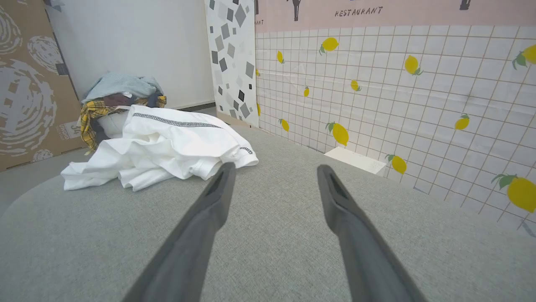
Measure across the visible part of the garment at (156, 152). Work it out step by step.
Physical span: about 12.8 cm
Edges: (150, 107), (161, 180)
Span in pixels = sqrt((161 - 150)^2 + (180 - 107)^2) = 74 px
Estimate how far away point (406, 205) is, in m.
0.274
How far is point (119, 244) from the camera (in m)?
0.231
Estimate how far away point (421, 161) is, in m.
0.701
